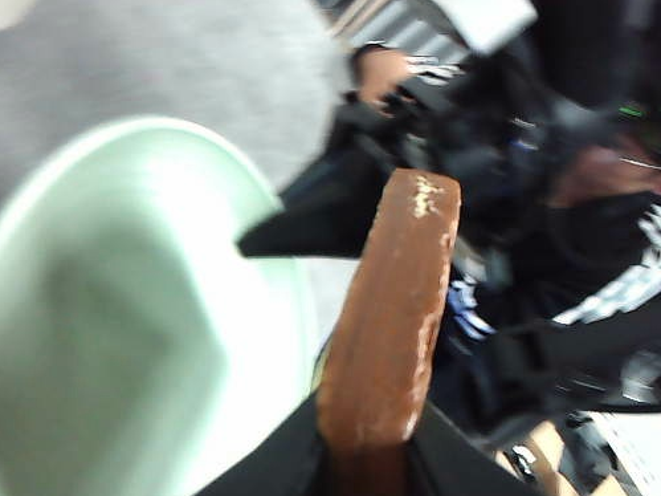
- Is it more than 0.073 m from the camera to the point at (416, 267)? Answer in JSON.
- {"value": true}
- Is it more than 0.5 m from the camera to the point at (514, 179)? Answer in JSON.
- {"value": false}
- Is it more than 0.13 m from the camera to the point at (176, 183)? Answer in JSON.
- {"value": true}
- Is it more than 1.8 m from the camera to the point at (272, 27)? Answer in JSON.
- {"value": false}
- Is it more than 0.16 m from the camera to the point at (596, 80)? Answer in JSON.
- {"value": true}
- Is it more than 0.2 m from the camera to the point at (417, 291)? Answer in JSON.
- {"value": false}
